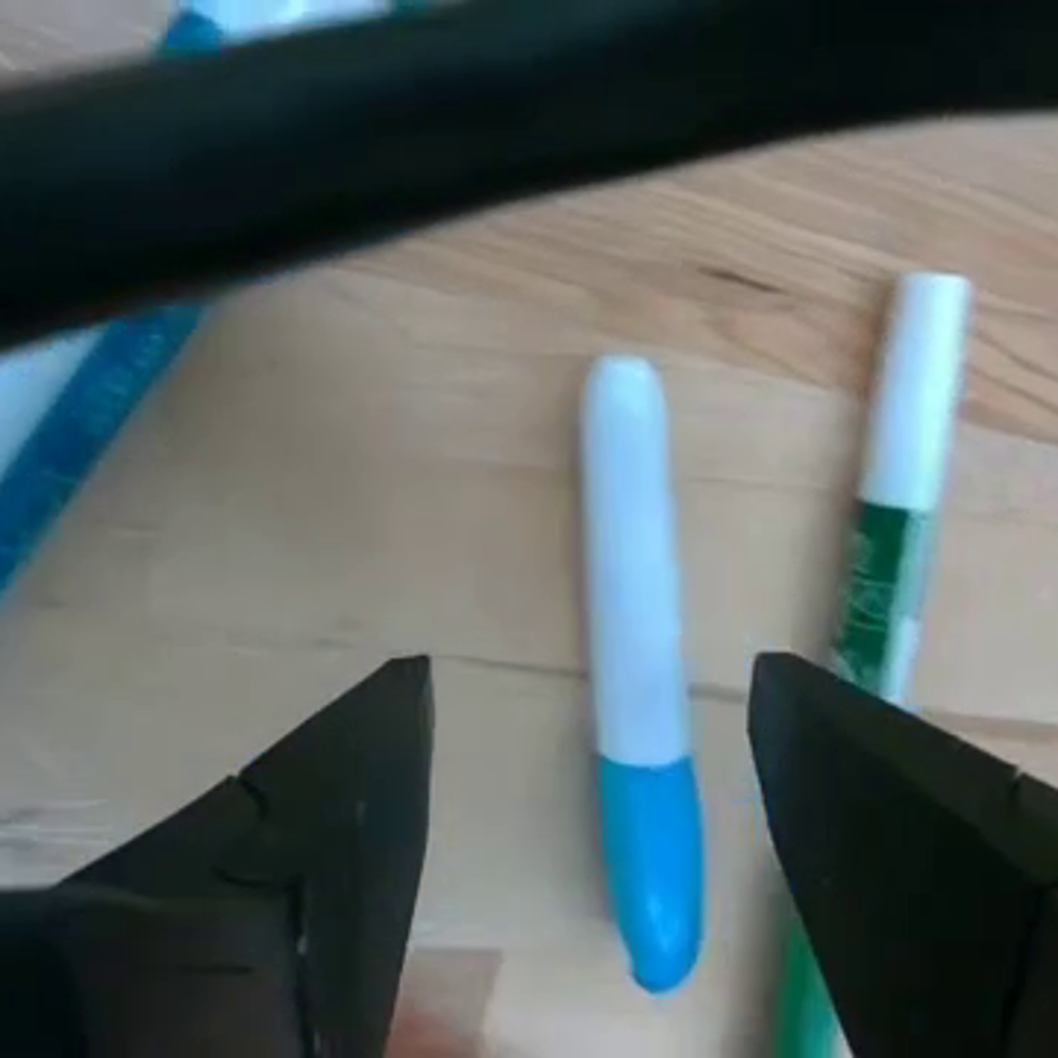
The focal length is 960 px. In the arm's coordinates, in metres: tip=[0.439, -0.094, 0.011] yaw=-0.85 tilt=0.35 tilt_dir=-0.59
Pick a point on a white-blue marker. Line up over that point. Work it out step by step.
White-blue marker: pixel (639, 677)
Where the gripper would land: (548, 652)
Gap right in the image ≈ 0.009 m
Gap up in the image ≈ -0.002 m
Image right, in the arm's axes = (cos(yaw), sin(yaw)) = (cos(-0.85), sin(-0.85)) = (0.660, -0.751)
Image up, in the arm's axes = (-sin(yaw), cos(yaw)) = (0.751, 0.660)
Move = gap right * image right + gap up * image up = 0.009 * (0.660, -0.751) + (-0.002) * (0.751, 0.660) = (0.004, -0.008) m
Target = tip + move = (0.439, -0.094) + (0.004, -0.008) = (0.443, -0.102) m
Length of the move = sqrt(0.004^2 + (-0.008)^2) = 0.009 m
Lined up already (within 0.02 m)? 0.009 < 0.02, so yes
